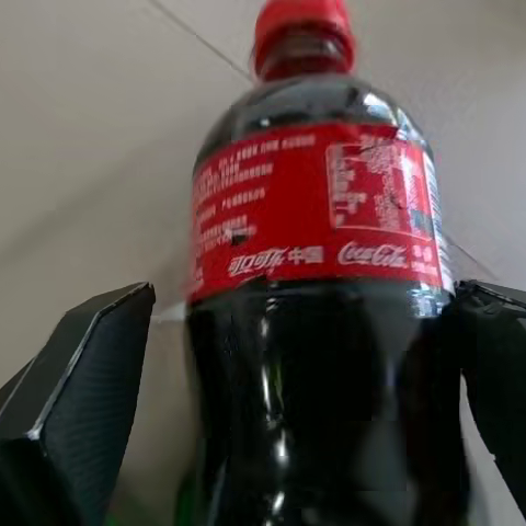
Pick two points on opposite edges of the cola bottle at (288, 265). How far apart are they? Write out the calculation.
Actual size ≈ 5.3 cm
Edge pixels: (191, 269), (447, 259)
Size in pixels = √((447 - 191)² + (269 - 259)²) = 256 px
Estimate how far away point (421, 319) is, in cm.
7.8
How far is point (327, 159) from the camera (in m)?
0.08
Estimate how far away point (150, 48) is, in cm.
15.6
